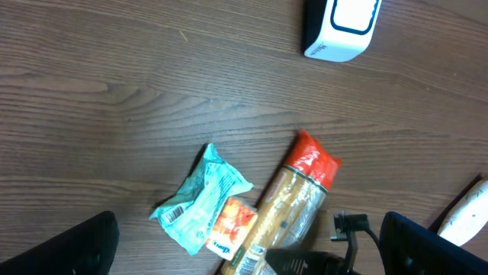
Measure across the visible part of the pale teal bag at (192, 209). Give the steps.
Physical size ≈ 12.2 cm
Endpoints: (170, 236), (230, 165)
Apparent size = √((230 − 170)² + (236 − 165)²) = 93 px
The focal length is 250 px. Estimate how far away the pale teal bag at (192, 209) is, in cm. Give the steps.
Depth = focal length × physical size / apparent size = 250 × 12.2 / 93 = 32.8 cm
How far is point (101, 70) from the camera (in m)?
0.314
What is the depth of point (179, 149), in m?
0.344
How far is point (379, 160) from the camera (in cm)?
45.5
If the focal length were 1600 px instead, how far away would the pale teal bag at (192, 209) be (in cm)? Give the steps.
Depth = focal length × physical size / apparent size = 1600 × 12.2 / 93 = 209.9 cm
